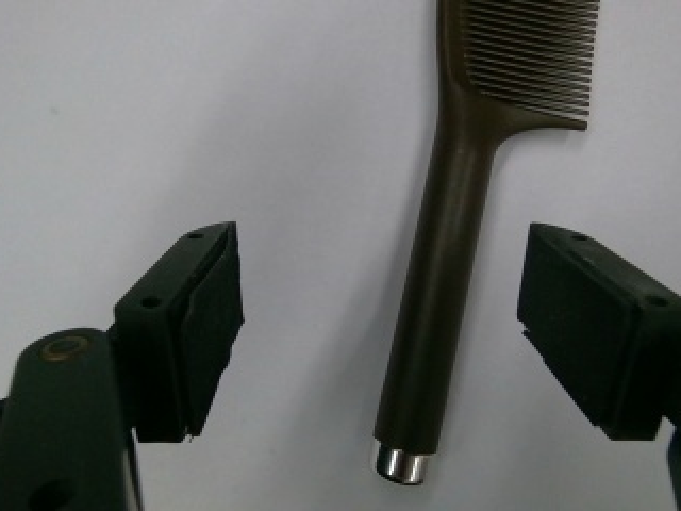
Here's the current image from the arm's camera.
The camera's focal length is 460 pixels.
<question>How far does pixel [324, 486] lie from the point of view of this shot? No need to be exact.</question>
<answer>15 cm.</answer>
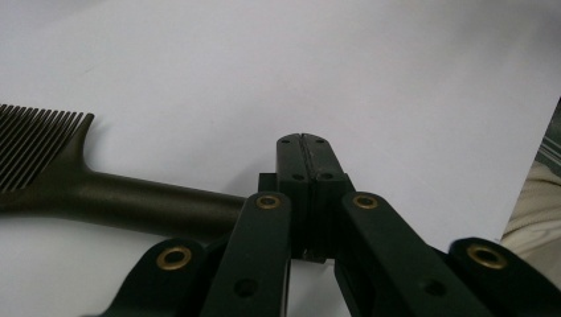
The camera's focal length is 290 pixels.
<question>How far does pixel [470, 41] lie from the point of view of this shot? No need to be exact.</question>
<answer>20 cm.</answer>
